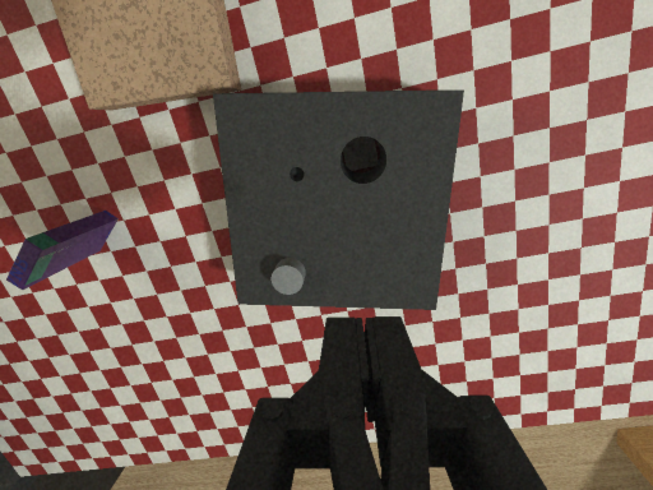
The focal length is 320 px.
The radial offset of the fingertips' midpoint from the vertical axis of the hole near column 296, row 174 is 5 cm.
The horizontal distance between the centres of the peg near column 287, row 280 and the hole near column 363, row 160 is 10 cm.
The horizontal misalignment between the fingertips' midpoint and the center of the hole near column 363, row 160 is 4 cm.
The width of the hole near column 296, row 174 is 1 cm.
